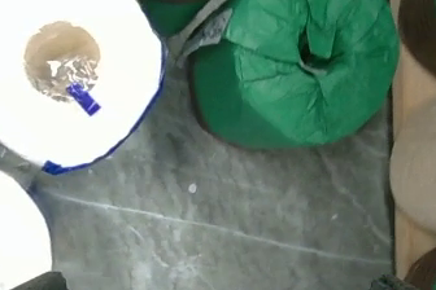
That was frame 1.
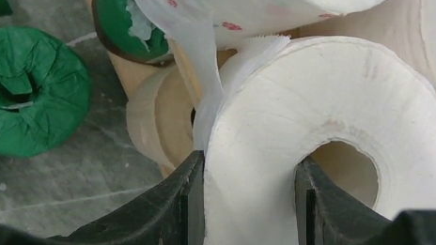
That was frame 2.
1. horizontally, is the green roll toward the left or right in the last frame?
Left
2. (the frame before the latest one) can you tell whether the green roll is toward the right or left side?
Right
